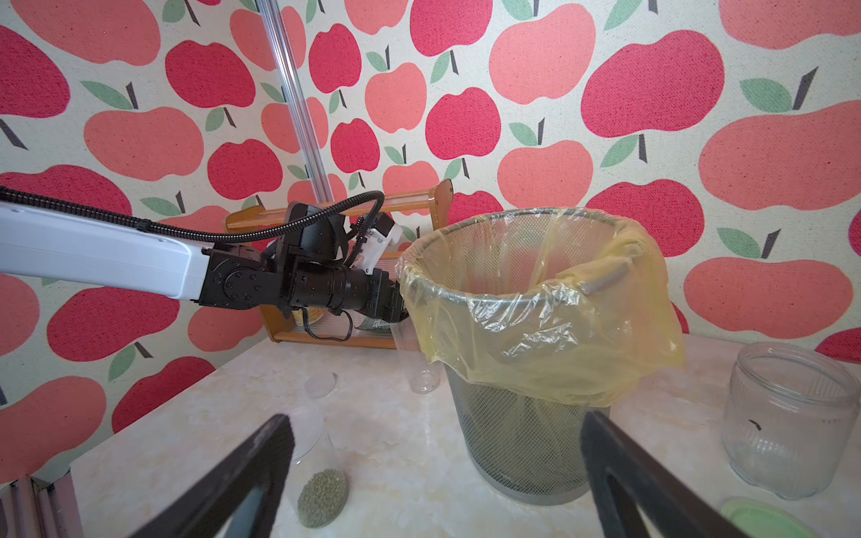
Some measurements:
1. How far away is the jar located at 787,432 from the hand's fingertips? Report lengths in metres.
0.397
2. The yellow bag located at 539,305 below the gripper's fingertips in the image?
no
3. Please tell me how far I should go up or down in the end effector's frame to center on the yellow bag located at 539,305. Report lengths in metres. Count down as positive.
0.040
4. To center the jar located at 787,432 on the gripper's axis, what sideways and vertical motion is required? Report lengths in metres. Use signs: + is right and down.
[0.333, 0.175]
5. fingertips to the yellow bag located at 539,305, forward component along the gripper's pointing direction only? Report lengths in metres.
0.124
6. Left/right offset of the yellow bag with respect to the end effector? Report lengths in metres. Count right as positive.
0.078
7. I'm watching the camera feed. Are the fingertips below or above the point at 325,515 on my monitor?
above
